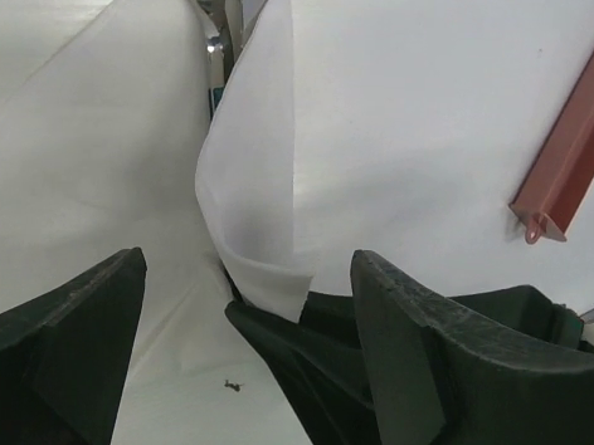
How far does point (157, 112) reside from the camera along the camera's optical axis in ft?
0.64

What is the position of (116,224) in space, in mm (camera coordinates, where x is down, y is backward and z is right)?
(1, -199, -75)

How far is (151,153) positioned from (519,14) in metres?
0.25

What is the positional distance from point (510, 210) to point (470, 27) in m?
0.14

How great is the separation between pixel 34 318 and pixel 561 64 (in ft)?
1.23

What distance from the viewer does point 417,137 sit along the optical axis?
289 millimetres

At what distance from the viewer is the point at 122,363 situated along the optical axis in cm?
12.7

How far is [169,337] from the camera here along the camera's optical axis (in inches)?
9.02

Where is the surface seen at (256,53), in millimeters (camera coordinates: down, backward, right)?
(-70, -200, -17)

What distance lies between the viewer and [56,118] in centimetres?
17.5

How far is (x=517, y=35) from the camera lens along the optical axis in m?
0.32

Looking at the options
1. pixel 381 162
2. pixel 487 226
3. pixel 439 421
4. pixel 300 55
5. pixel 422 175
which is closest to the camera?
pixel 439 421

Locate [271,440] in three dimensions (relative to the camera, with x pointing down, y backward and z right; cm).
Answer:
(12.7, -29.0, -1.5)

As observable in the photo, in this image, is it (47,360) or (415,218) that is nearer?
(47,360)

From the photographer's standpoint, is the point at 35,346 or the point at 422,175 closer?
the point at 35,346

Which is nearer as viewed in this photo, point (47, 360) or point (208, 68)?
point (47, 360)

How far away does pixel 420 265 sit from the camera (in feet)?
1.06

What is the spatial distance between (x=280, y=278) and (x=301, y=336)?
0.03 m

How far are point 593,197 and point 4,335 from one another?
0.46 meters

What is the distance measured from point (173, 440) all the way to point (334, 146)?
0.17m

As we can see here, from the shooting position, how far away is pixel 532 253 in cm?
40.0

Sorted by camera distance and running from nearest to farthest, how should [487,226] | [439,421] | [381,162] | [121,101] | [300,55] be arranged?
[439,421]
[121,101]
[300,55]
[381,162]
[487,226]

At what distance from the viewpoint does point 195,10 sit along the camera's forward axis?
0.628ft
